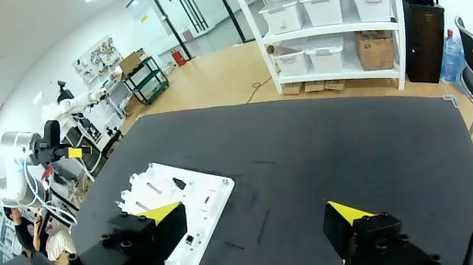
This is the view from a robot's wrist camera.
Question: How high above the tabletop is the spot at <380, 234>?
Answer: 19.1 centimetres

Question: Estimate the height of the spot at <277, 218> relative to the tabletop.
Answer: 0.0 centimetres

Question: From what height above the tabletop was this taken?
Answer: 27.8 centimetres

